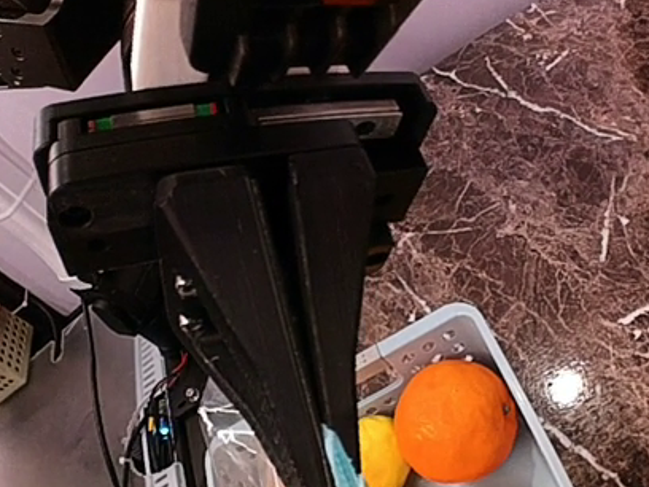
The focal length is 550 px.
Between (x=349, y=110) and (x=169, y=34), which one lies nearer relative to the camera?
(x=169, y=34)

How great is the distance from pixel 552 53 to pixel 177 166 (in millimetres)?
553

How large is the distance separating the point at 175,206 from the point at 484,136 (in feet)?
1.53

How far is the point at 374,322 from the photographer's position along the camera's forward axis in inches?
17.85

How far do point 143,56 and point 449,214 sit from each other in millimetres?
398

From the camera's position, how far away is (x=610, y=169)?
416mm

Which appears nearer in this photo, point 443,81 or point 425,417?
point 425,417

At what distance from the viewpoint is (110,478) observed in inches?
19.46

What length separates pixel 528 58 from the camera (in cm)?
56.1

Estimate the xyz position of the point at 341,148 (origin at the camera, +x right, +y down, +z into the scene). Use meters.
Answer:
(0.004, -0.021, 0.121)

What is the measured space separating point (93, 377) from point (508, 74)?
614 mm

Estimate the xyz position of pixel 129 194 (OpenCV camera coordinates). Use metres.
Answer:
(-0.042, -0.011, 0.113)

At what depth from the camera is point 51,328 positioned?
74.2 cm

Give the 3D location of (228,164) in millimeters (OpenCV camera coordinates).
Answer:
(-20, -17, 115)

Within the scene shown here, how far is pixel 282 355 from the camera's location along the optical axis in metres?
0.11

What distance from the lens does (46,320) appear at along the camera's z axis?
2.422 ft

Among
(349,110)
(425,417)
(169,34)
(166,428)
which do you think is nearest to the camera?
(169,34)

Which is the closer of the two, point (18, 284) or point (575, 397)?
point (575, 397)

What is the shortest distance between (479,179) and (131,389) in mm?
435

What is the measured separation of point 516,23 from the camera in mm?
614

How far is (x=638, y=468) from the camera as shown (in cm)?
27.1

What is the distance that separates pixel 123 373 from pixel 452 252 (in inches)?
15.95

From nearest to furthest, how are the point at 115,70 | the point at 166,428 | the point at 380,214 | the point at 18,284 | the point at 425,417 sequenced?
the point at 380,214
the point at 425,417
the point at 166,428
the point at 115,70
the point at 18,284
